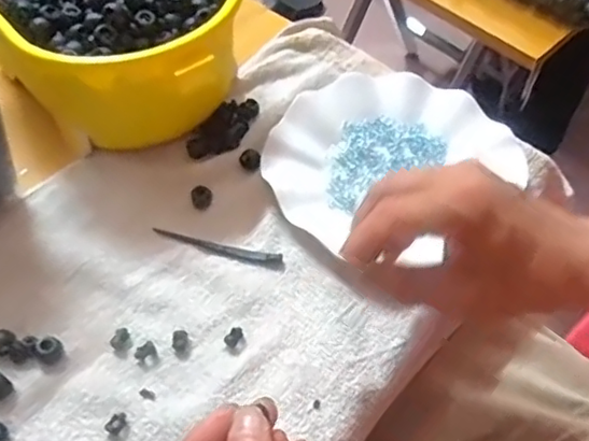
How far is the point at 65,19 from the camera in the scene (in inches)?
17.63

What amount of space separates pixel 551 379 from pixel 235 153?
279 millimetres

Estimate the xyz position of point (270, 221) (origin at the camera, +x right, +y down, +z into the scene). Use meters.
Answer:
(-0.017, 0.000, 0.457)

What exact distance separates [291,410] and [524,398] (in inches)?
6.54

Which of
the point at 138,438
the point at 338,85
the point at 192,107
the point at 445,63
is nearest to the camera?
the point at 138,438

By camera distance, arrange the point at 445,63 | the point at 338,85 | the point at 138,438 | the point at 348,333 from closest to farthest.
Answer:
the point at 138,438, the point at 348,333, the point at 338,85, the point at 445,63

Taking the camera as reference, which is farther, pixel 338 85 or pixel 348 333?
pixel 338 85

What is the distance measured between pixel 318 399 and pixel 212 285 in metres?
0.103

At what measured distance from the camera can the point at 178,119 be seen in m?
0.457

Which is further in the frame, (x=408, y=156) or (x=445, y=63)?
(x=445, y=63)

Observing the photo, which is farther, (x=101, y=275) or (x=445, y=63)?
(x=445, y=63)

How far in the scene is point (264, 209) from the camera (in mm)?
462

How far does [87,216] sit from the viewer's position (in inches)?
17.87

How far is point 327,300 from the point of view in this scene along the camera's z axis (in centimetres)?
41.4

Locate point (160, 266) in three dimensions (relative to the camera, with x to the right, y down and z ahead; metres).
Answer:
(-0.089, 0.030, 0.431)

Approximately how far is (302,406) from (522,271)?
0.150 m

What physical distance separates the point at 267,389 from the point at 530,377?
0.187 meters

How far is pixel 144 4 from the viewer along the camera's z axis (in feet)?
1.452

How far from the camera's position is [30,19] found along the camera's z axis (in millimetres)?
443

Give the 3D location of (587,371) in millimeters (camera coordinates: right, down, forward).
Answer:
(207, 107, 445)

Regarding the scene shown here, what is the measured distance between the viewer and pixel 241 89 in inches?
20.98

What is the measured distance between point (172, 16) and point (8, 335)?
23.5cm

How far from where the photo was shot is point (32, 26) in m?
0.441
